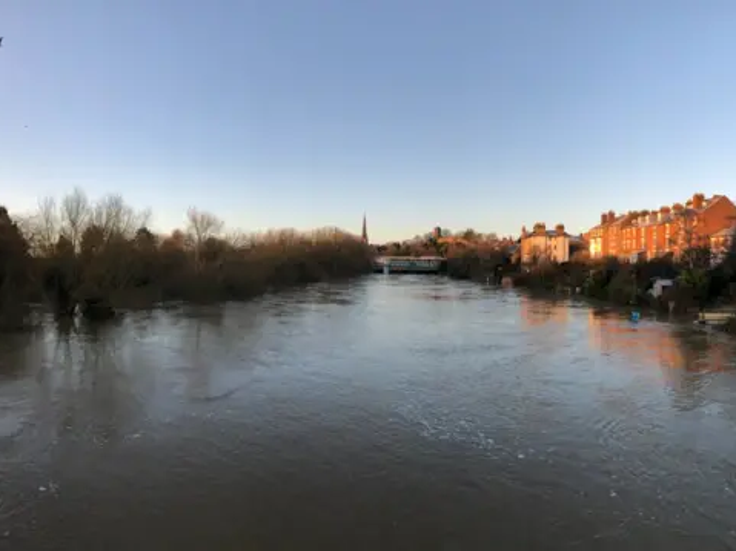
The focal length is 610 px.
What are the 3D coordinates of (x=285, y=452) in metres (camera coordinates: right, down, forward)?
(-1.25, 2.69, 9.46)

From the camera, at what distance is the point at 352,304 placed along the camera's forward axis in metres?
40.2

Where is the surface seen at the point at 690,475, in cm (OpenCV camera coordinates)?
(448, 278, 818)

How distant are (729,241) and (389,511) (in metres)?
38.6

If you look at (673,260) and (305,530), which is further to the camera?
(673,260)

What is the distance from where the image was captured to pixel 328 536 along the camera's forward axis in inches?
264

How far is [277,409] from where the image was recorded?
39.4ft

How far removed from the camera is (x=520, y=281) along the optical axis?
62190 mm

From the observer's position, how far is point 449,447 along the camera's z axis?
952 centimetres

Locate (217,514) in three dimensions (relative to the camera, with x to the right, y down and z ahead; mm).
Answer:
(-1732, 2780, 7255)

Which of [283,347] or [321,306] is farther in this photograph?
[321,306]

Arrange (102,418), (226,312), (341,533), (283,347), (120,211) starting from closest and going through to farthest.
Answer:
(341,533)
(102,418)
(283,347)
(226,312)
(120,211)

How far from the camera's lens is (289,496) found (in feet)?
25.4

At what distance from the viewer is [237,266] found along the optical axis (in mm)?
48204

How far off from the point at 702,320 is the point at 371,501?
915 inches

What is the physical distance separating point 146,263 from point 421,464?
3396cm

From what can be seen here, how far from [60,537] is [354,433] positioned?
465 cm

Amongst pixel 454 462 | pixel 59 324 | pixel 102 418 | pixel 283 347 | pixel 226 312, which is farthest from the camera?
pixel 226 312

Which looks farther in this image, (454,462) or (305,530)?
(454,462)

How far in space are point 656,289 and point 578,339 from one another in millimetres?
15110

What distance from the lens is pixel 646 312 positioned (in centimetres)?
3236

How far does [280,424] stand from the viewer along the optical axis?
430 inches

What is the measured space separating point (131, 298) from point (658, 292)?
99.1 feet
